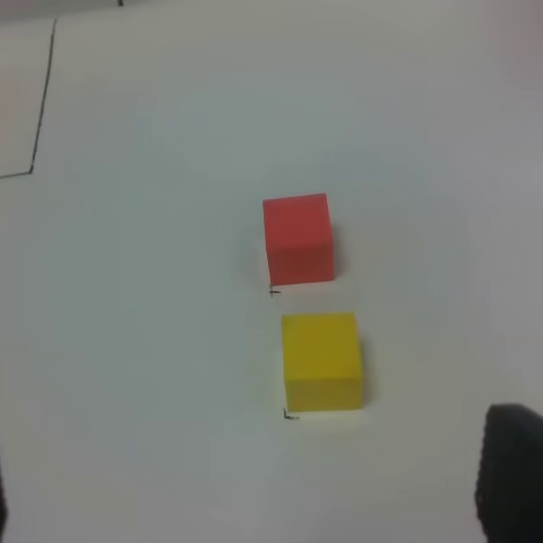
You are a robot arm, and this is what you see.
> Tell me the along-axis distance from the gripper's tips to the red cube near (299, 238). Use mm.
around 286 mm
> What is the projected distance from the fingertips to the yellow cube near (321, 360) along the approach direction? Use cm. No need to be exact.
around 21 cm
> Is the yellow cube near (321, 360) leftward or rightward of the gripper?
right
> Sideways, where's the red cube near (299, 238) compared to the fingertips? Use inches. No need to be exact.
2 in to the right
